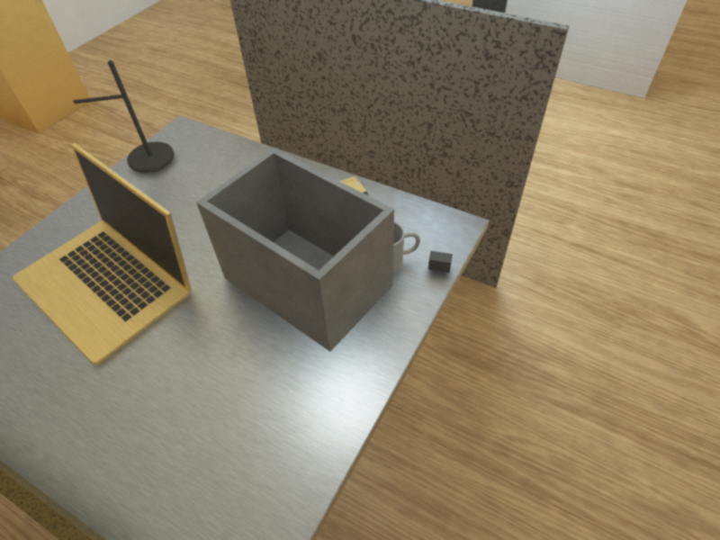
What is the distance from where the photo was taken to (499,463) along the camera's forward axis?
1.445 meters

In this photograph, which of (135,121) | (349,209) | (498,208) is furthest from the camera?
(498,208)

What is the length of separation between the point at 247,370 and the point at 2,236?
1.717 m

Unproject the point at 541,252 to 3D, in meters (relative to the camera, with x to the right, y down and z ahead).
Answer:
(0.685, -0.066, 1.942)

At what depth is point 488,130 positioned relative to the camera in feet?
4.614

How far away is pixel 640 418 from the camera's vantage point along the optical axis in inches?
59.70

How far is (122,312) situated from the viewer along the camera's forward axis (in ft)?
3.407

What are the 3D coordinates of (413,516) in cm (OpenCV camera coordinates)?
(14.2, 65.3, 136.5)

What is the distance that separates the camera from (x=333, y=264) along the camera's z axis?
830mm

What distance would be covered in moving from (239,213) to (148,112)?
6.385 feet

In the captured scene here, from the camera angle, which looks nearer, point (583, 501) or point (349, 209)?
point (349, 209)

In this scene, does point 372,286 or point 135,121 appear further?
point 135,121

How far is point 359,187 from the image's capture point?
48.56 inches

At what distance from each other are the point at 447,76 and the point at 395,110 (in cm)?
20.7

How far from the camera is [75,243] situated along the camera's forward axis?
1170mm

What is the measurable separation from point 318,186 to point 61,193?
5.802 feet

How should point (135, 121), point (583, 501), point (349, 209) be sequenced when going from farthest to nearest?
point (583, 501)
point (135, 121)
point (349, 209)

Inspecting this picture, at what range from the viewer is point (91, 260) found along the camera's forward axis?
1.133m

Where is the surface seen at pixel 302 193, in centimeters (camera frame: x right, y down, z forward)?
(-11.6, -15.5, 104.7)

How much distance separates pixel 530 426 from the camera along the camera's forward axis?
1.512 metres

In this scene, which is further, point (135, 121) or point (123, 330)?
point (135, 121)

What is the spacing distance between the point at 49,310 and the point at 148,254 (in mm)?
220

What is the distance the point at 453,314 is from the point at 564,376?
0.402 metres
